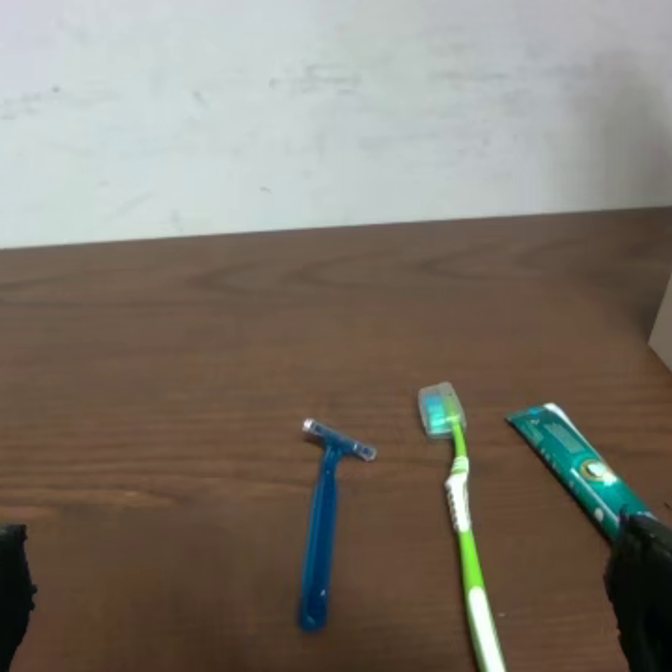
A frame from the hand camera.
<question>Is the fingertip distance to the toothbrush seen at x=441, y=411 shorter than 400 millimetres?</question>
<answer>Yes</answer>
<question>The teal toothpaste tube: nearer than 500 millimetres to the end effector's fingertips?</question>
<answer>Yes</answer>
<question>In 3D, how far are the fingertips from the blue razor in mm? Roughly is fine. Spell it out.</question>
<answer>Two hundred fifty-six millimetres</answer>
